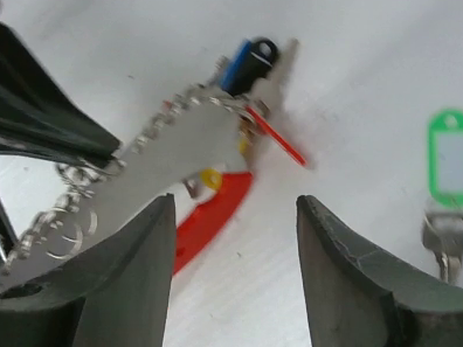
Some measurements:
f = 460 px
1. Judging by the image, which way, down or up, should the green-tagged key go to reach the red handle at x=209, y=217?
Down.
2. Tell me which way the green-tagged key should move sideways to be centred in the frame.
Left.
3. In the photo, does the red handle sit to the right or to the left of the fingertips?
Left.
